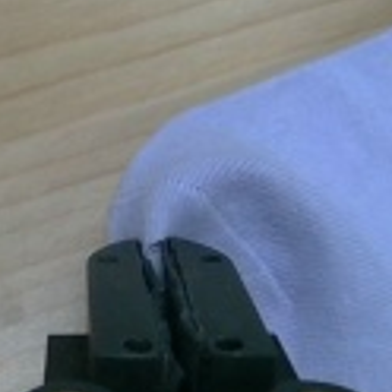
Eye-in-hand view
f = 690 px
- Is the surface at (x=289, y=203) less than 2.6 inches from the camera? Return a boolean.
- False
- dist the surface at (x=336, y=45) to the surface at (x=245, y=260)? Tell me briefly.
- Close to 3.1 inches.
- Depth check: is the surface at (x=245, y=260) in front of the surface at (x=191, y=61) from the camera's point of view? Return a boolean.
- True
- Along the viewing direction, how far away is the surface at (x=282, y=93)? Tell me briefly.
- I'd estimate 6.3 inches.
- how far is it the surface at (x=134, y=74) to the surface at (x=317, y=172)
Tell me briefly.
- It's about 2.0 inches.
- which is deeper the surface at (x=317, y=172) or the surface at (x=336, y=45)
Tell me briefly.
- That would be the surface at (x=336, y=45).
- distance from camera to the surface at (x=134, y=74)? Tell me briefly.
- The surface at (x=134, y=74) sits about 6.5 inches away.
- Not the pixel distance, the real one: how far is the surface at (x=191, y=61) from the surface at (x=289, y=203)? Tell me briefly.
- approx 2.3 inches
